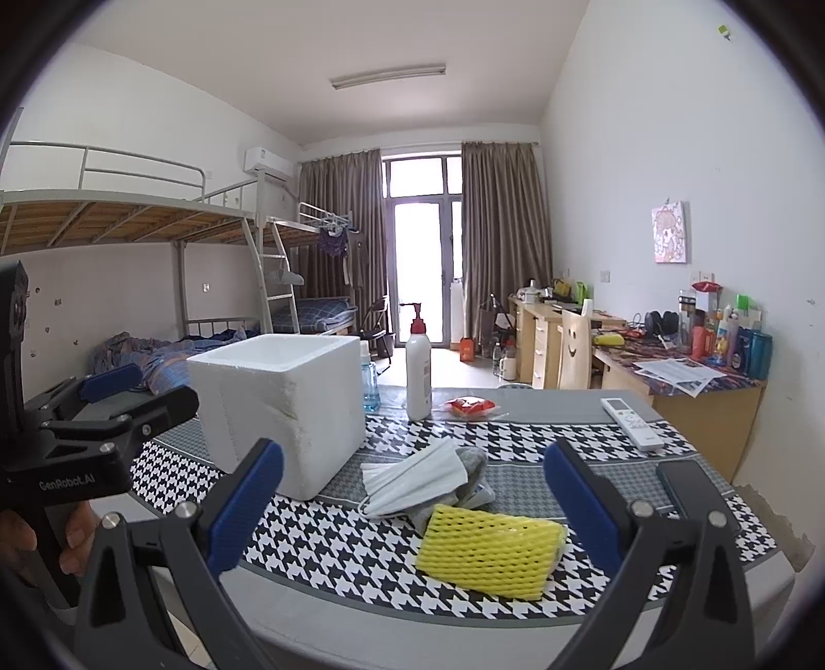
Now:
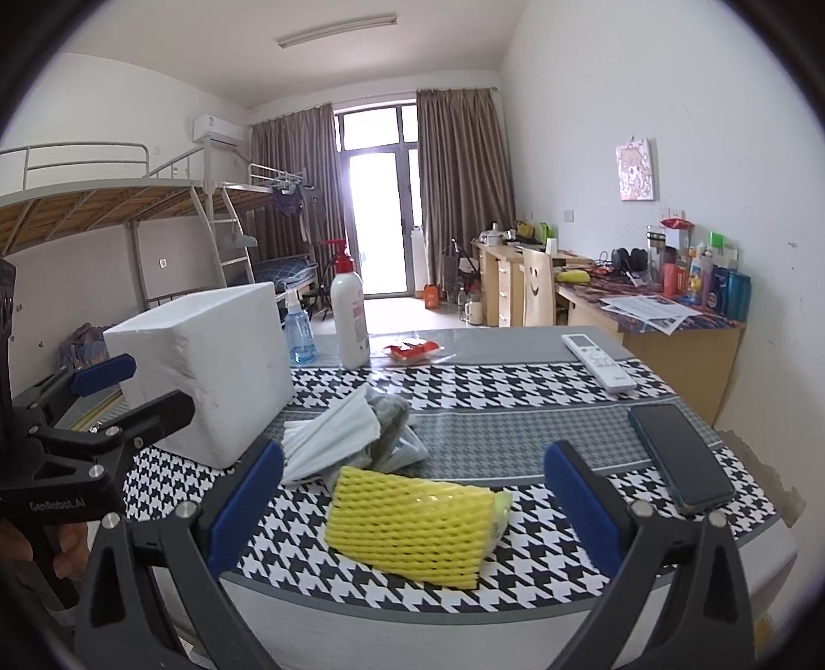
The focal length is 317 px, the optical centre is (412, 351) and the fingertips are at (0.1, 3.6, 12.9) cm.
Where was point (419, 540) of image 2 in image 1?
[499, 561]
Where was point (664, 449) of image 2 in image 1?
[685, 497]
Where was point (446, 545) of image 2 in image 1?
[521, 565]
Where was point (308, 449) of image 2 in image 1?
[396, 489]
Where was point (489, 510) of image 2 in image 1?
[556, 537]
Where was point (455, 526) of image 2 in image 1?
[529, 550]
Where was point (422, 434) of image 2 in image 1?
[488, 481]
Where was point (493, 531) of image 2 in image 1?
[556, 555]
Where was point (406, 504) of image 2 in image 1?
[490, 534]
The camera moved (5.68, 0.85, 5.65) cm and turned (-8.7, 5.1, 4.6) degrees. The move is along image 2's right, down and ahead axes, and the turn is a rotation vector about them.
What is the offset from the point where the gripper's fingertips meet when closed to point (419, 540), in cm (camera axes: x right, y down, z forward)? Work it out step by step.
Match in image 1: (499, 561)
Lens distortion: too large to triangulate
Depth ~ 17.4 cm
Right of the camera ~ 0.4 cm
Down from the camera ~ 11.9 cm
From the fingertips = (right, down, depth) - fingertips = (0.4, 11.9, 17.4) - (0.1, 3.6, 12.9) = (0.3, 8.3, 4.5) cm
Between the fingers? no
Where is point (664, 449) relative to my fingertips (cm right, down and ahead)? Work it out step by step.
Match in image 1: (685, 497)
Lens distortion: too large to triangulate
Depth ~ 22.4 cm
Right of the camera ~ 24.6 cm
Down from the camera ~ 9.6 cm
From the fingertips = (right, down, depth) - fingertips = (24.6, 9.6, 22.4) - (0.1, 3.6, 12.9) = (24.5, 6.0, 9.5) cm
Between the fingers? no
